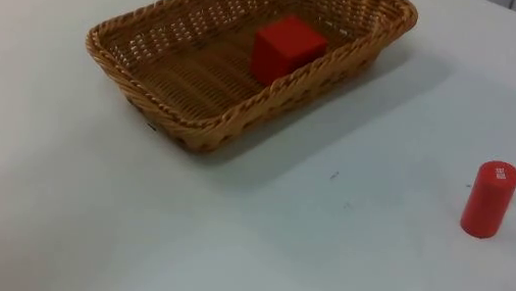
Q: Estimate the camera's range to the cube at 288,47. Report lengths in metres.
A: 0.575 metres.
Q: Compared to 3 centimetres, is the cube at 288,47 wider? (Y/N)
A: Y.
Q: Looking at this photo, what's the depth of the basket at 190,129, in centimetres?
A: 52.2 centimetres.
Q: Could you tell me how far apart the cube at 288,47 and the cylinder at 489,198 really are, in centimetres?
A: 22.6 centimetres.
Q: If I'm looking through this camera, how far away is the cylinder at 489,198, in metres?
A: 0.470 metres.
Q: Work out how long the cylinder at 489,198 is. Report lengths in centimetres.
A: 6.5 centimetres.
